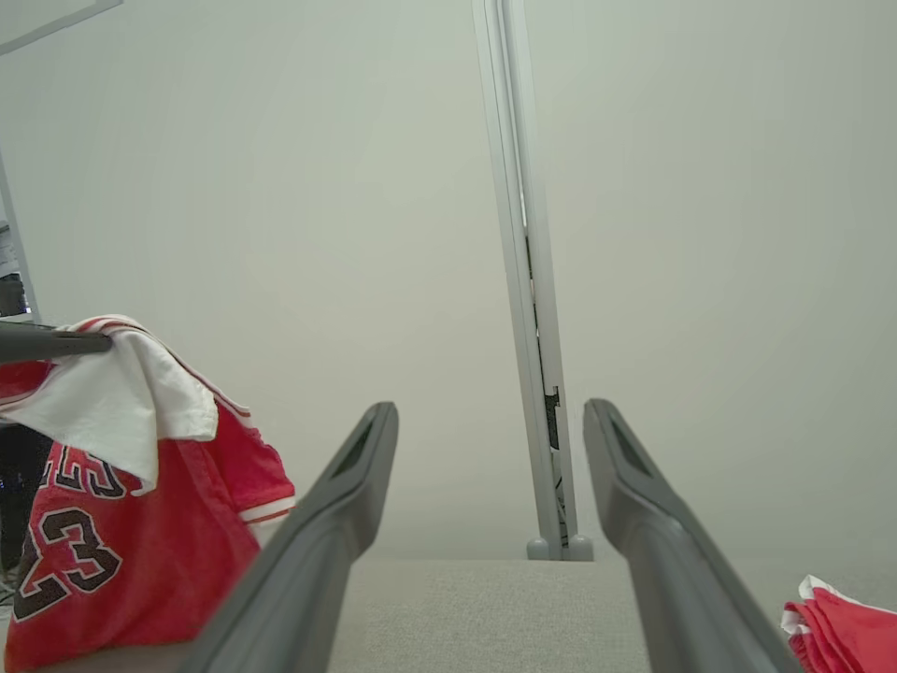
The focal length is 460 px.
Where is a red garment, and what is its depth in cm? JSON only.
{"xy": [134, 562], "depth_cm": 35.0}
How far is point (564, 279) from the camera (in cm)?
71.3
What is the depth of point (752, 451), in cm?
68.9
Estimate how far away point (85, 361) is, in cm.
28.1
